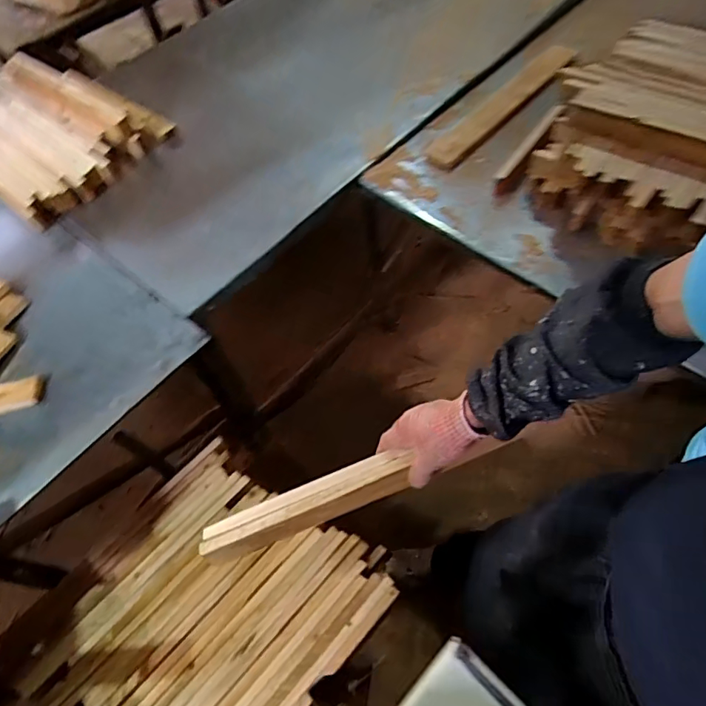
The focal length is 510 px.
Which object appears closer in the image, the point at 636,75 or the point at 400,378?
the point at 636,75

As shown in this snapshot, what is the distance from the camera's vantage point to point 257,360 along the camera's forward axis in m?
1.373

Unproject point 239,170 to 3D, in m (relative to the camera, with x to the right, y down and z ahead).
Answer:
(-0.282, -0.452, 1.264)

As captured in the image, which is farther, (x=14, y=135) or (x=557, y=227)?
(x=14, y=135)

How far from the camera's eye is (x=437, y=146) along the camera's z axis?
3.923 ft

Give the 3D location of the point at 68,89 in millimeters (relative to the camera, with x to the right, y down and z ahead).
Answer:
(-714, -661, 1280)

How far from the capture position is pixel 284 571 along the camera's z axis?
34.02 inches

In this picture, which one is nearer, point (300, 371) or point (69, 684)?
point (69, 684)

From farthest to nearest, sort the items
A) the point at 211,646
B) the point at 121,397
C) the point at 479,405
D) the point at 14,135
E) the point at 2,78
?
the point at 2,78
the point at 14,135
the point at 121,397
the point at 211,646
the point at 479,405

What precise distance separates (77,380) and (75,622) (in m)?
0.422

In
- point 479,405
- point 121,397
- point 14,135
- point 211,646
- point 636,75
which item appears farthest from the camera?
point 14,135

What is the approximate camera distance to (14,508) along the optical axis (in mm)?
802

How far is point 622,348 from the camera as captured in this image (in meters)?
0.477

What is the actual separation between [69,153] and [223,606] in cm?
106.3

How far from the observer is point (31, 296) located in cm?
101.2

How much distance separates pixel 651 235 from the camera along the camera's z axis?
95.0 cm

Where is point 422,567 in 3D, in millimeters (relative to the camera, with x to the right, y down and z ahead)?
(177, 542, 1289)

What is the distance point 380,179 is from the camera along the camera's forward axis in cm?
113.1

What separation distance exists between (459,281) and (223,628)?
1251mm

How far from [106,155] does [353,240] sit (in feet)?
2.089

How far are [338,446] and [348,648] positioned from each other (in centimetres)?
82.0

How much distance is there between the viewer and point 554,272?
99.0 cm

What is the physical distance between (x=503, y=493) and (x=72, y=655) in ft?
3.447
